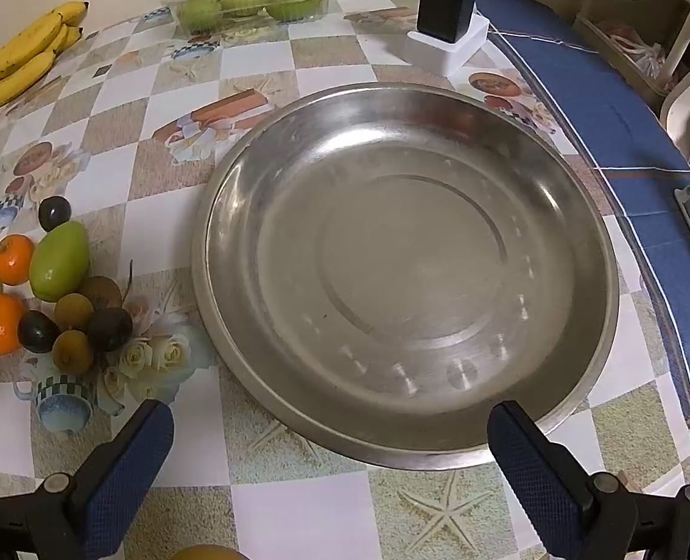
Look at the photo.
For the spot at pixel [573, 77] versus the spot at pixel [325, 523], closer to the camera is the spot at pixel [325, 523].
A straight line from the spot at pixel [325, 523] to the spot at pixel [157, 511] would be 8 centimetres long.
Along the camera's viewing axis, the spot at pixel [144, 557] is 13 centimetres out.
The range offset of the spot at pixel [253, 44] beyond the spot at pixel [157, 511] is 16 centimetres.
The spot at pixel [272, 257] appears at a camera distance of 20 centimetres.
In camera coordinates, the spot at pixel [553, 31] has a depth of 37 centimetres.
